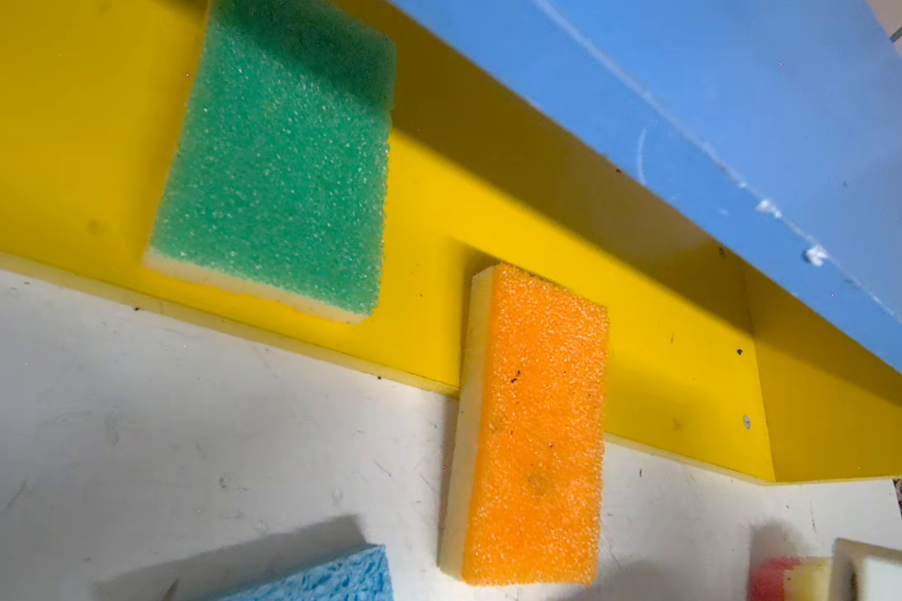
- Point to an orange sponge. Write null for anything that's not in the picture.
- column 533, row 425
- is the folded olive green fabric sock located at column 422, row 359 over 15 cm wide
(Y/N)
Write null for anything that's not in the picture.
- null
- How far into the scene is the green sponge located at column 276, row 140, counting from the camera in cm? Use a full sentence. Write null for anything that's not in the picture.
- Looking through the camera, the green sponge located at column 276, row 140 is about 16.1 cm away.
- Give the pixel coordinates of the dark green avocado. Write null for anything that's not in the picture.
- null
